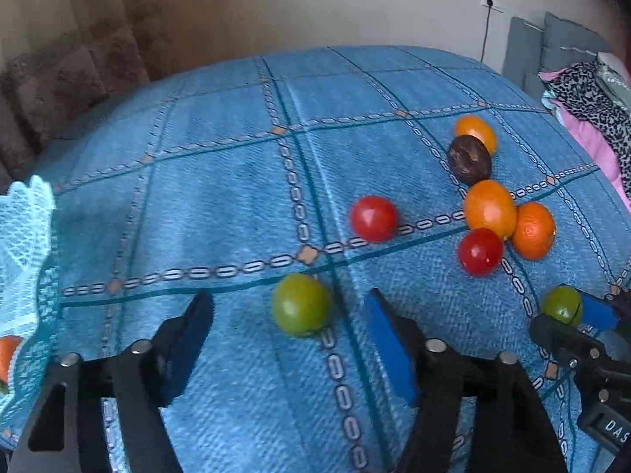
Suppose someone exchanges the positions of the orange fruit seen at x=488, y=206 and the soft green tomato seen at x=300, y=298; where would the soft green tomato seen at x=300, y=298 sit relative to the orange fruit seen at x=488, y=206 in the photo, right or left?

right

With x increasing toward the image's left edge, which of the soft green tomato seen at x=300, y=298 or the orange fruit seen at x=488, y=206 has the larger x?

the soft green tomato

